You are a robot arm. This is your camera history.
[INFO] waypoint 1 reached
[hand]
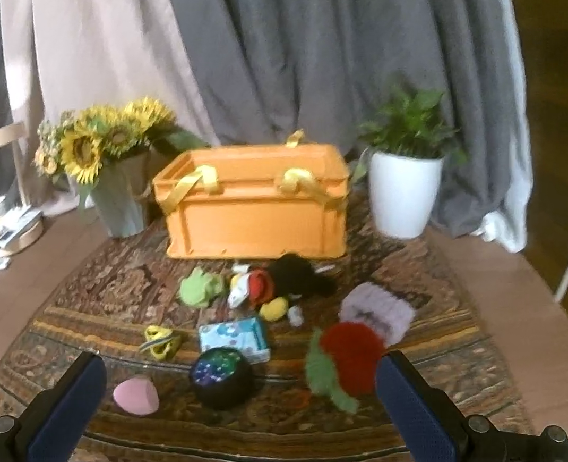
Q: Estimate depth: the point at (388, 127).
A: ~529 millimeters
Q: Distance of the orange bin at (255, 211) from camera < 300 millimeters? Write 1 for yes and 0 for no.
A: 0
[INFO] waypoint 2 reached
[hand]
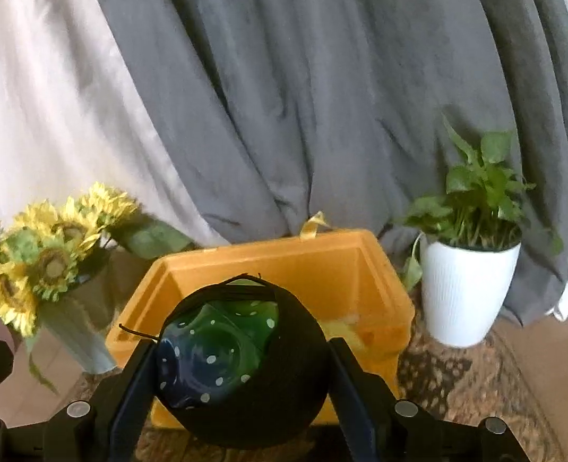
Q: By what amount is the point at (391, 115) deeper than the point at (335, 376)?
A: ~377 millimeters
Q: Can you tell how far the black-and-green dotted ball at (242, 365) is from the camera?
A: ~82 millimeters
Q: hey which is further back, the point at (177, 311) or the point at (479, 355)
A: The point at (479, 355)
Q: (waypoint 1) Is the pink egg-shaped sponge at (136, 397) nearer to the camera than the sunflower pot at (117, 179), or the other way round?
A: The pink egg-shaped sponge
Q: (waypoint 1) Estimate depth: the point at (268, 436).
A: ~262 millimeters
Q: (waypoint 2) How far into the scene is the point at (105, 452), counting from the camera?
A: ~53 millimeters
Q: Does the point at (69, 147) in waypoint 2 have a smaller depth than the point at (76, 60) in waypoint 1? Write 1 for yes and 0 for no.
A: 1
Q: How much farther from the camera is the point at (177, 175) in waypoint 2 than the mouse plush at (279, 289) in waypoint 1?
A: 147 millimeters
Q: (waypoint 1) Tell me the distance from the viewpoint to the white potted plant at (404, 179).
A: ~529 millimeters
